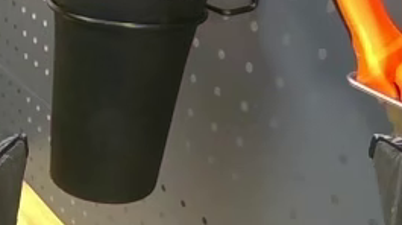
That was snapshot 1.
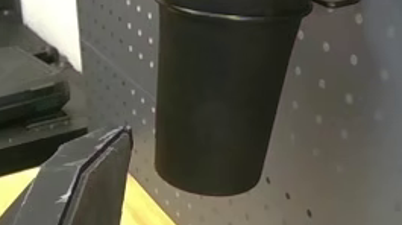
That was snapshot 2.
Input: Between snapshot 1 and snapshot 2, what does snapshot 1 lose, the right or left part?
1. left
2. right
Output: 1. left
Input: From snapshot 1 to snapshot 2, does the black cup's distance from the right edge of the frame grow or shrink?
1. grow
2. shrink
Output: 2. shrink
